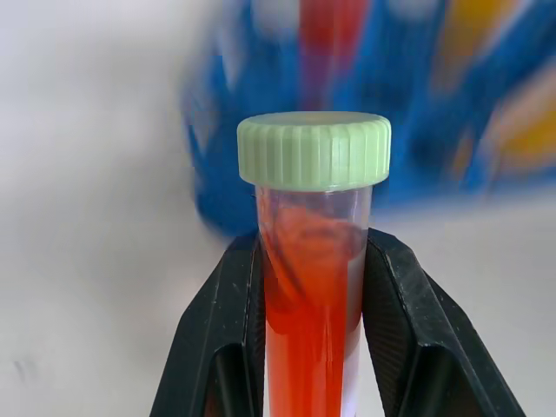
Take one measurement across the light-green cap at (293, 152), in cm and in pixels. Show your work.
True span ~ 3.3 cm
Endpoints: (238, 152), (389, 152)
Span in the image = 389 - 238 = 151 px
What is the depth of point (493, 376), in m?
0.054
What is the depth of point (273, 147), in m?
0.069
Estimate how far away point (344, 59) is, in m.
0.145
